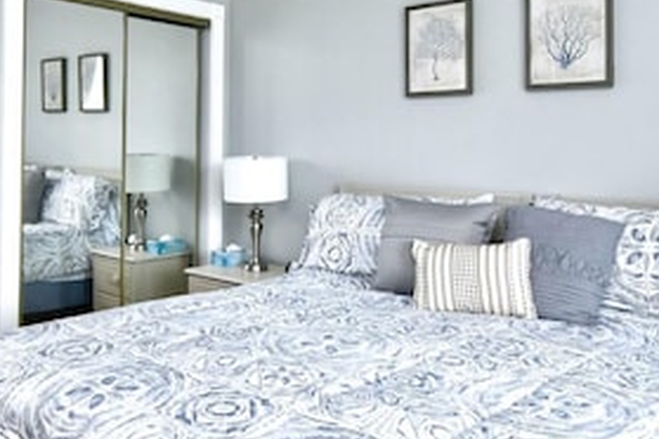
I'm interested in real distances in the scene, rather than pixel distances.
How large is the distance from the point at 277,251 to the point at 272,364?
7.09ft

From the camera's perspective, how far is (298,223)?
156 inches

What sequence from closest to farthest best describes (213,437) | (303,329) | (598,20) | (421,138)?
(213,437), (303,329), (598,20), (421,138)

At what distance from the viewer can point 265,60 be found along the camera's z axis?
3997 millimetres

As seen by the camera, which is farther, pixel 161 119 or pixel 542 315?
pixel 161 119

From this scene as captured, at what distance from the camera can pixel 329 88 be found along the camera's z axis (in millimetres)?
3745

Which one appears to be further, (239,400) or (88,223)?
(88,223)

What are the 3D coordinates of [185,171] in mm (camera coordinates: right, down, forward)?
(-863, -292, 4083)

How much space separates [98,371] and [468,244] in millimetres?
1514

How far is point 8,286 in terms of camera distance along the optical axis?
10.2 feet

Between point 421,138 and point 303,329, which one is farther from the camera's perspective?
point 421,138

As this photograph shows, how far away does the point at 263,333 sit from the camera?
7.21 feet

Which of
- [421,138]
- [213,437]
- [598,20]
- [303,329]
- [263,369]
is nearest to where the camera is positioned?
[213,437]

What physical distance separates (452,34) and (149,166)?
5.78 feet

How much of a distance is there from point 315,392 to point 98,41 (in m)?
2.46

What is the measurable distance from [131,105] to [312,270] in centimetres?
137

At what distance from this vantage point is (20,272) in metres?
3.16

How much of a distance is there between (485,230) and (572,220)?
0.34m

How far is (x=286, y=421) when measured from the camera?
153 centimetres

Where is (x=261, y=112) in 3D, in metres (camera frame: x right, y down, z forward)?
(-0.41, -0.64, 4.06)

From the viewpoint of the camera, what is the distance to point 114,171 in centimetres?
364

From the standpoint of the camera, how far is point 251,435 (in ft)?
4.80

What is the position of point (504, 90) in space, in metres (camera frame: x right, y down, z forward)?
(0.76, -0.58, 3.16)
